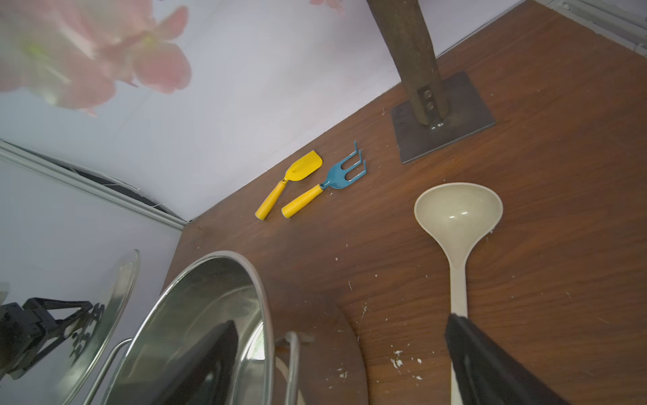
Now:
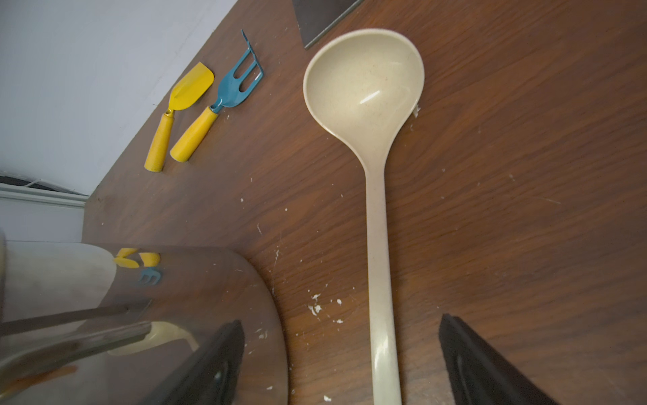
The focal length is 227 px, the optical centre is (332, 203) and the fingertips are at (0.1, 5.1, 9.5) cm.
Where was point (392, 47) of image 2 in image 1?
[481, 193]
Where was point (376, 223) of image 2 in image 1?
[458, 304]
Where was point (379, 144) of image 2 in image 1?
[462, 247]
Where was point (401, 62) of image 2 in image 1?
[486, 201]
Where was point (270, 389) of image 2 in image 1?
out of view
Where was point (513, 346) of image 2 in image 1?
out of view
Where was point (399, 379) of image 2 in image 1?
out of view
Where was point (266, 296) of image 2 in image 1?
[353, 342]
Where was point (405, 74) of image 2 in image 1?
[488, 208]
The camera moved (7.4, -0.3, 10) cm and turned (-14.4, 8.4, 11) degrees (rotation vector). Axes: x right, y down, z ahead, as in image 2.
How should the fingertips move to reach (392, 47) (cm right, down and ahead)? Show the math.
Same point in image 1: (481, 193)
Lens distortion: small, but non-square pixels can throw off triangulation
Depth by eye ~ 17.3 cm
Right of the camera ~ 4.6 cm
Down from the camera ~ -11.1 cm
Offset = (right, down, depth) - fingertips = (4.6, -11.1, 17.3) - (0.1, 5.1, 9.5) = (4.5, -16.2, 7.8) cm
If I closed now, would that point be between the fingertips? no
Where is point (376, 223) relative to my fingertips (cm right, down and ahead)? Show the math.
Same point in image 1: (458, 304)
Lens distortion: small
Without the rotation = (458, 304) rotated by (14.4, -8.4, -11) degrees = (421, 218)
Parallax in x = 421 - 376 = 45 px
Pixels from centre = 421 - 332 = 89 px
Depth = (focal length * move right - pixels from centre * move ahead) / parallax = (227 * 7.4 - 89 * 10) / 45 = (1679.8 - 890) / 45 = 789.8 / 45 = 17.6 cm
Right of the camera ~ 3.4 cm
Down from the camera ~ 1.4 cm
Offset = (right, down, depth) - fingertips = (3.4, 1.4, 17.6) - (0.1, 5.1, 9.5) = (3.3, -3.7, 8.1) cm
If I closed now, would that point be between the fingertips? no
